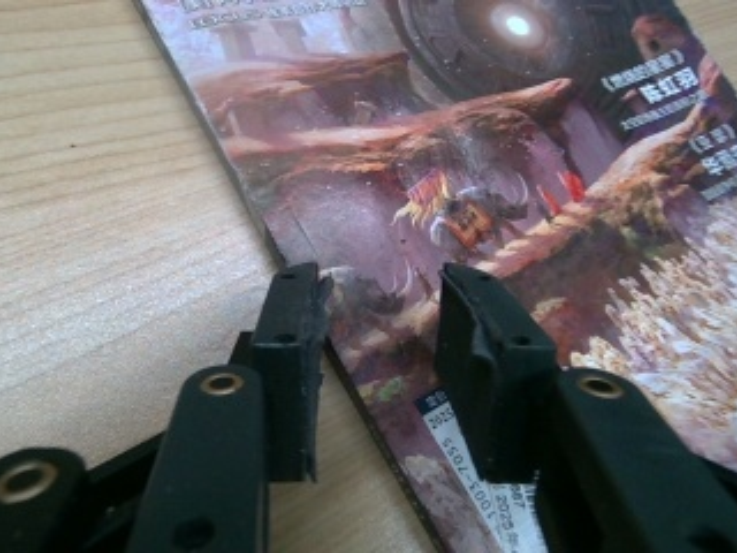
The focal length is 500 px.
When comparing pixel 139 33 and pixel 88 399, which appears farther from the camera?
pixel 139 33

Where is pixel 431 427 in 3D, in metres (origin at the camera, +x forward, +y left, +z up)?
(0.091, -0.011, -0.027)

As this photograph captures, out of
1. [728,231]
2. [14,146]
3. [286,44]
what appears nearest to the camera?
[14,146]

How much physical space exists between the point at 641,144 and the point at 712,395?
0.086m

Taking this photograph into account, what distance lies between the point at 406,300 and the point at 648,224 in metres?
0.088

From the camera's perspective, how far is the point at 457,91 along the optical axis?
0.149m

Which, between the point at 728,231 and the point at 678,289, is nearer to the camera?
the point at 678,289

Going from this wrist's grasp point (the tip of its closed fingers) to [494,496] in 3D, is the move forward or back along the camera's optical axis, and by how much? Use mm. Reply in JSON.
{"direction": "back", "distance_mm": 24}

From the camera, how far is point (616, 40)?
18.6 cm

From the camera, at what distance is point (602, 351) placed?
0.116 metres

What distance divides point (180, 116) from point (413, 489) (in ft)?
0.344

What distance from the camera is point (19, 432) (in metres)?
0.087

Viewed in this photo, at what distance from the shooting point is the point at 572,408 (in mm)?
66

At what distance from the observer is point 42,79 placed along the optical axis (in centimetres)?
12.0

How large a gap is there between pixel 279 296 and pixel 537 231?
76 millimetres

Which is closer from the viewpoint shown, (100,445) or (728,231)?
(100,445)

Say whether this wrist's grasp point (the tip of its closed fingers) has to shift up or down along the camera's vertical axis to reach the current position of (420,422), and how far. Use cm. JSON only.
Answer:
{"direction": "down", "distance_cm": 2.0}

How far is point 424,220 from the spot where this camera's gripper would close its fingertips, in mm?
23

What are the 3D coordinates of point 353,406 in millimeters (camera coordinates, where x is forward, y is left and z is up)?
(93, 3, -24)

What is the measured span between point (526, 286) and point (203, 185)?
0.081 metres

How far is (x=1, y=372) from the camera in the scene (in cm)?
9.0

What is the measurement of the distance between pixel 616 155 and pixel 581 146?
0.013 metres

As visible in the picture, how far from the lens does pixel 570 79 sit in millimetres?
171

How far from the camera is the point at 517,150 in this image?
5.67 inches

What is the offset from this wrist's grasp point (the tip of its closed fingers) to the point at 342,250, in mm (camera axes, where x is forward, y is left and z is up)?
(-10, 7, 12)

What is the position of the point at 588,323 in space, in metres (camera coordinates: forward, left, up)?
(0.118, -0.050, -0.011)

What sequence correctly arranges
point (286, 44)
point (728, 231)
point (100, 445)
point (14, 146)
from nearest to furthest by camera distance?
point (100, 445) < point (14, 146) < point (286, 44) < point (728, 231)
